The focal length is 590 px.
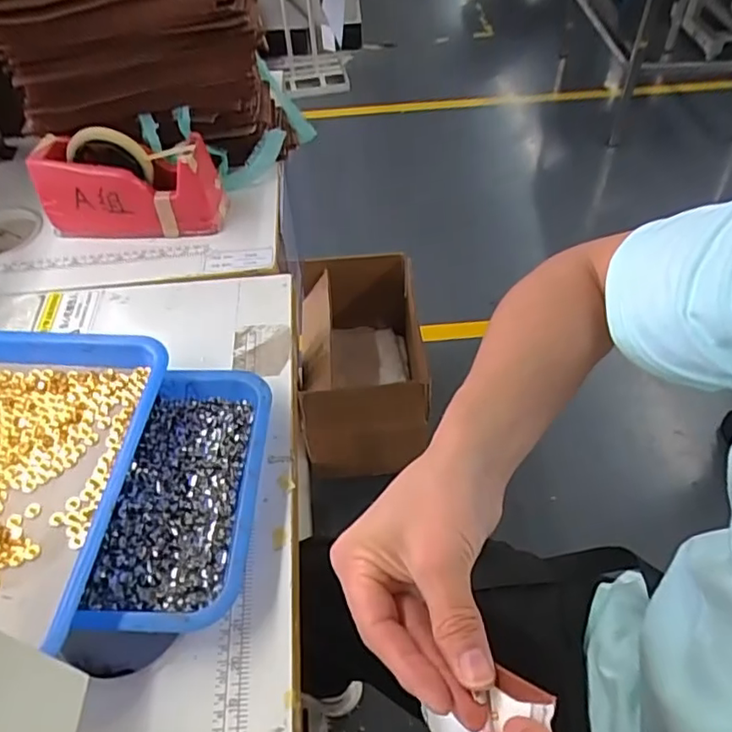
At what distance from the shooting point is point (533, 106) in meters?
2.205

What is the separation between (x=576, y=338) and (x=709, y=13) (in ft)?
8.039

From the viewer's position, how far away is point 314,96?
2.459m

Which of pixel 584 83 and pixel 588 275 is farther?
pixel 584 83

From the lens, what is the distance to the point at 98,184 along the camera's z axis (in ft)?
2.067

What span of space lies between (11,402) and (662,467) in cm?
125.1

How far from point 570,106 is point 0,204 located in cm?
221.8

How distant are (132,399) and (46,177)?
1.015 feet

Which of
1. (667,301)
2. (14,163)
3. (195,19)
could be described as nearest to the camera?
(667,301)

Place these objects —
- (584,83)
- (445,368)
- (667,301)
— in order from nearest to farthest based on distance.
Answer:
(667,301) → (445,368) → (584,83)

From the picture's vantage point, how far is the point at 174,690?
397 mm

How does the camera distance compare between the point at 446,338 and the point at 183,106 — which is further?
the point at 446,338

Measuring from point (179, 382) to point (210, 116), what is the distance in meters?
0.352

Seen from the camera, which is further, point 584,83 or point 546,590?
point 584,83

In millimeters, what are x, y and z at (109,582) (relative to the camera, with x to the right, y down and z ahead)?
(-188, 159, 430)

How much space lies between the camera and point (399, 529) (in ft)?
0.974

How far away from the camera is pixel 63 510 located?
1.450 ft

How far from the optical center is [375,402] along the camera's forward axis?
42.07 inches

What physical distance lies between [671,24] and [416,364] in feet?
6.349

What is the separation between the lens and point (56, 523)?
0.436 meters

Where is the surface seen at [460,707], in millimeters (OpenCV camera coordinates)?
(42, 151, 260)

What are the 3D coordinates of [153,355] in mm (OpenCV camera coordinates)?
(-185, -9, 510)

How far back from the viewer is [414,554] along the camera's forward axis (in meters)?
0.288
